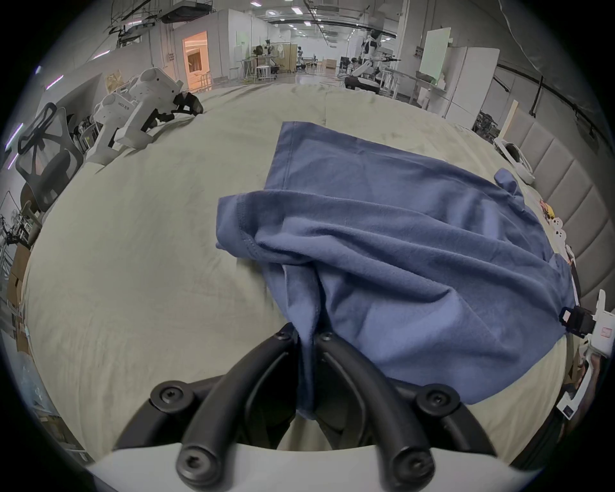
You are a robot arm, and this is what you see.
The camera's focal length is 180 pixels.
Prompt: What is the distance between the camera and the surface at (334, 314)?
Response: around 4.0 in

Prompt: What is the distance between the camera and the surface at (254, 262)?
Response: around 4.8 in

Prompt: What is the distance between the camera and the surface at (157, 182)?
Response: around 6.7 in

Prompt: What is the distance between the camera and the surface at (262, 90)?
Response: around 18.5 in

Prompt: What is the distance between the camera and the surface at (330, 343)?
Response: around 3.2 in

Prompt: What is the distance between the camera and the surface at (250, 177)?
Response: around 6.7 in

